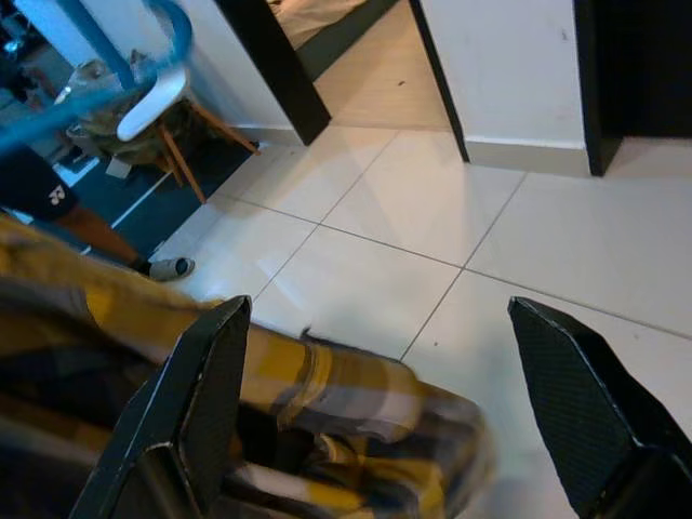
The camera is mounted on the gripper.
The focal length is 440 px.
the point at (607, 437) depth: 0.072 m
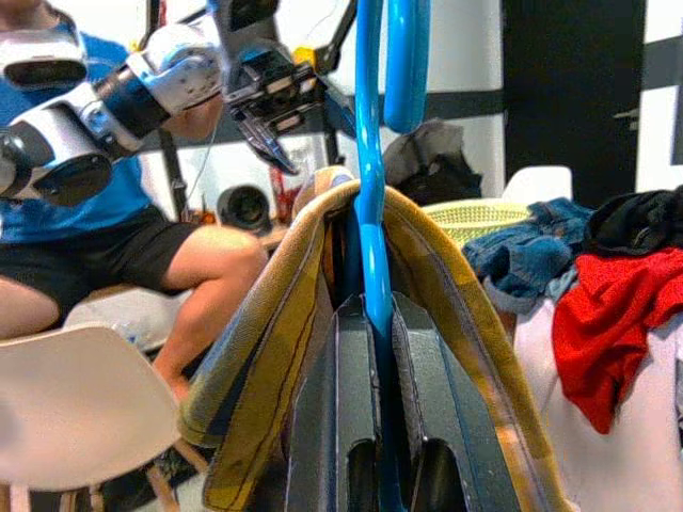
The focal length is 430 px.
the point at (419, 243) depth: 0.118 m
